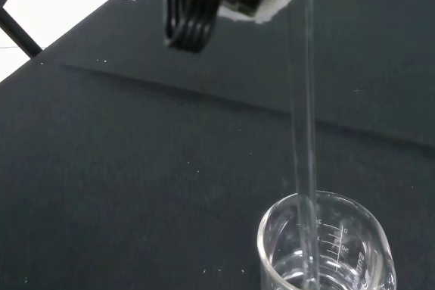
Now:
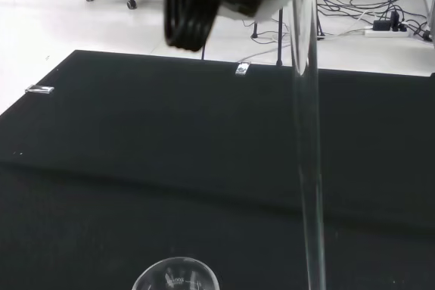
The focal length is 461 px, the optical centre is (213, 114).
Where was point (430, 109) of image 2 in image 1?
out of view
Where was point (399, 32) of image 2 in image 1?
out of view
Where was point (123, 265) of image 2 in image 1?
[226, 195]
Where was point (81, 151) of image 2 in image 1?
[172, 63]
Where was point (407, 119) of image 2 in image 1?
out of view
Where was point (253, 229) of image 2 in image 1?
[391, 170]
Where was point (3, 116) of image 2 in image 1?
[86, 21]
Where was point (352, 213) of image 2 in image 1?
out of view
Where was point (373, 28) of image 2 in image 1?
out of view
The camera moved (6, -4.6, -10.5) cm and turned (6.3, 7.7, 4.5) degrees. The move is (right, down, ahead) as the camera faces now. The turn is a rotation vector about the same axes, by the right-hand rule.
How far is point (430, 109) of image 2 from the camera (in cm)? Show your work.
In image 1: out of view, so can't triangulate
Depth: about 69.0 cm
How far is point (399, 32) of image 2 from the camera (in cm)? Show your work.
In image 1: out of view, so can't triangulate
Depth: about 247.1 cm
